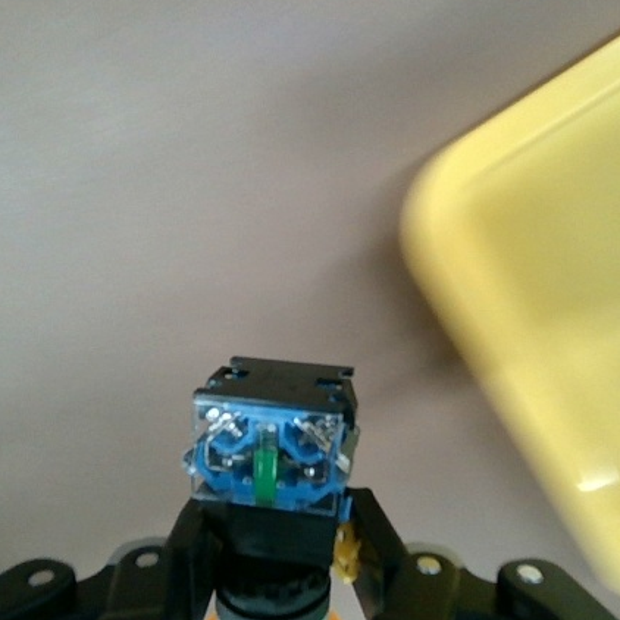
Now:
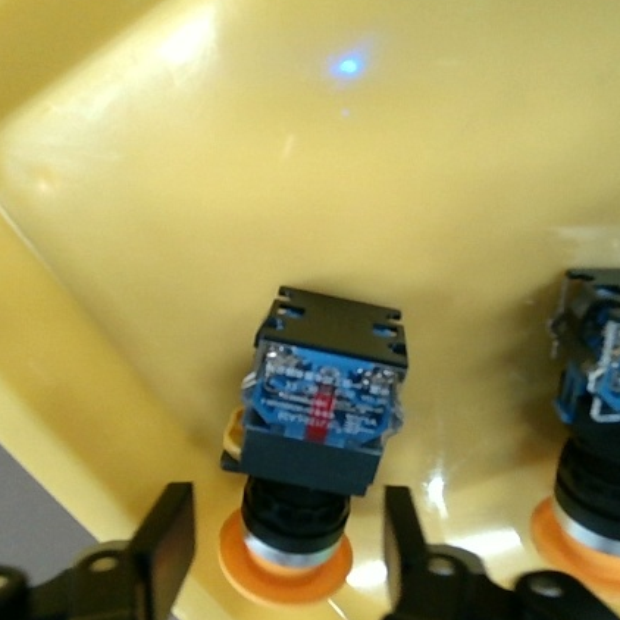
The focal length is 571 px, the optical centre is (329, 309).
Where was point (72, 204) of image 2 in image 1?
[518, 207]
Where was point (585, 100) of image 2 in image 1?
out of view
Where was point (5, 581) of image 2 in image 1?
on the gripper
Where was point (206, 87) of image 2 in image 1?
[615, 135]
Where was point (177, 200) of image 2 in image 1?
[583, 201]
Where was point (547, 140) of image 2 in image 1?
out of view
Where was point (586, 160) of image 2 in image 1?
out of view
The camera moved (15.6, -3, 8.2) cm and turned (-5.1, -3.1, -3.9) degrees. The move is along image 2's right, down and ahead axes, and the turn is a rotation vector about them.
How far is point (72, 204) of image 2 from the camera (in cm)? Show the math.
In image 1: (518, 207)
Lens distortion: small
Without the rotation = (518, 207) rotated by (5.1, 3.1, 3.9) degrees = (566, 166)
Disparity in x = 566 − 72 = 494 px
Pixels from centre = 566 − 329 = 237 px
Depth = (focal length × move right − pixels from centre × move ahead) ÷ disparity = (571 × 15.6 − 237 × 8.2) ÷ 494 = (8907.6 − 1943.4) ÷ 494 = 6964.2 ÷ 494 = 14.1 cm
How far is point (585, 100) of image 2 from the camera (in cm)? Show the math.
In image 1: out of view, so can't triangulate
Depth ≈ 12.2 cm
